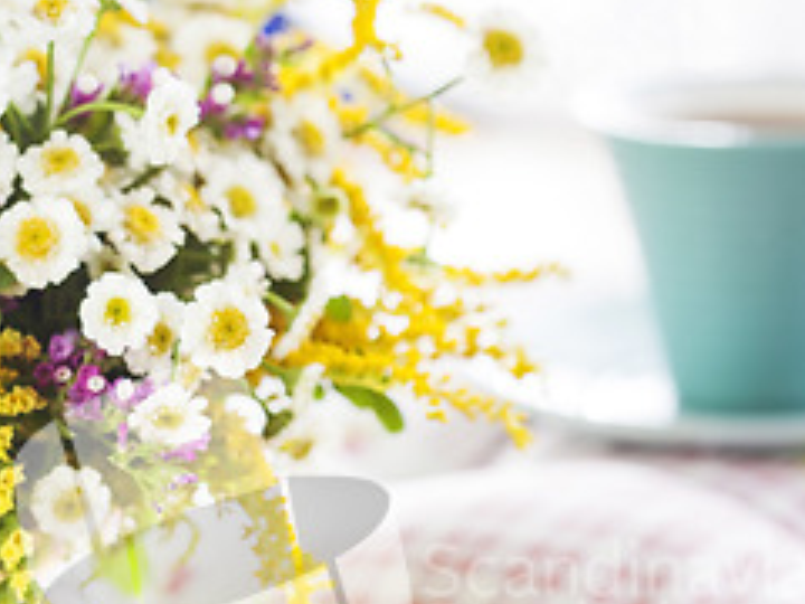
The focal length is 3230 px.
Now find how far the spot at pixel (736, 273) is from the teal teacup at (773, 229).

about 1.7 cm

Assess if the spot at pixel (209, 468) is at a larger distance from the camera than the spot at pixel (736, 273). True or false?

false

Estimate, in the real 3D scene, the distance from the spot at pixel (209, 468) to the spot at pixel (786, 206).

about 34.2 cm

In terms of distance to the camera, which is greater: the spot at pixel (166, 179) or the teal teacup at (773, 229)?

the teal teacup at (773, 229)

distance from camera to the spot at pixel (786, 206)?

about 95.1 cm

